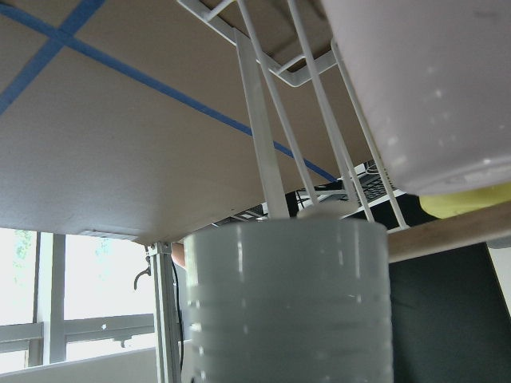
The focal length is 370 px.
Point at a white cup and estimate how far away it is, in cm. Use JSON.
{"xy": [290, 301], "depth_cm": 9.3}
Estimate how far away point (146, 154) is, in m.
0.404
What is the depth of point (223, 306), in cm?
9.9
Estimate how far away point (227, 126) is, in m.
0.376
